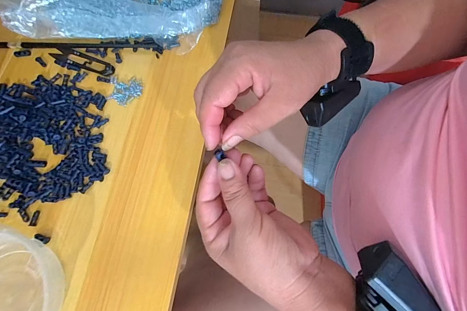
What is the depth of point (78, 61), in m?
0.33
